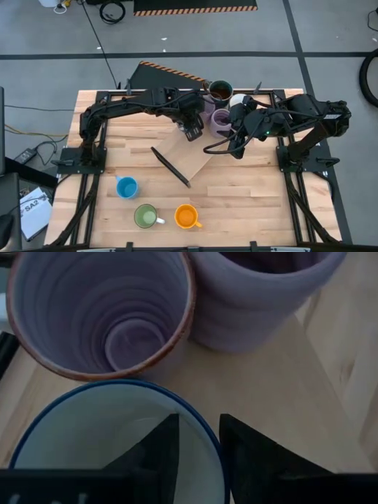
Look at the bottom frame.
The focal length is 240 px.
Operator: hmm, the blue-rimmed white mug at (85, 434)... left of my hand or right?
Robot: left
